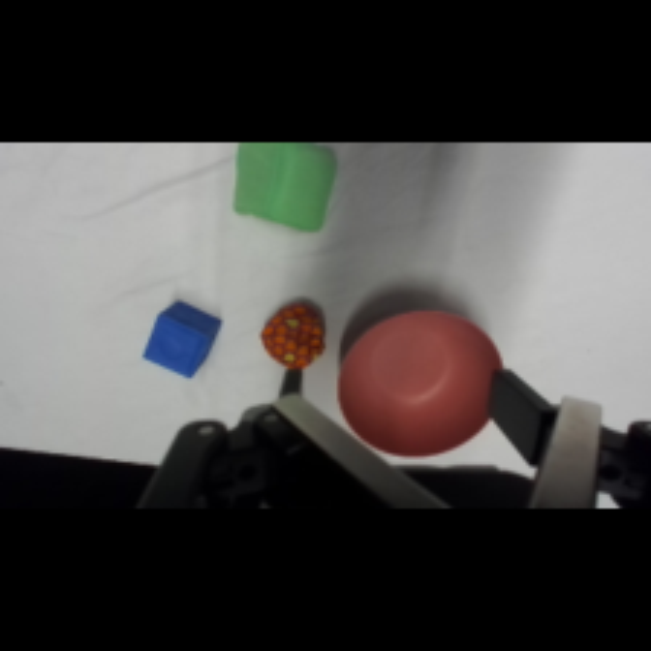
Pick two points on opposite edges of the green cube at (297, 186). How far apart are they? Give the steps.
Real span ≈ 9.3 cm
Endpoints: (237, 182), (330, 189)
Apparent span = √((330 − 237)² + (189 − 182)²) = 93 px
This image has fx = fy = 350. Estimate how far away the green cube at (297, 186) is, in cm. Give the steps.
Depth = focal length × real span ÷ apparent span = 350 × 9.3 ÷ 93 = 35.0 cm
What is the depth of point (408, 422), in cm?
43.3
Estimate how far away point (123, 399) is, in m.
0.45
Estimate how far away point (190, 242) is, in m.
0.39
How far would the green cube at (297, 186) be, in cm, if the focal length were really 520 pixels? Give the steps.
Depth = focal length × real span ÷ apparent span = 520 × 9.3 ÷ 93 = 52.0 cm
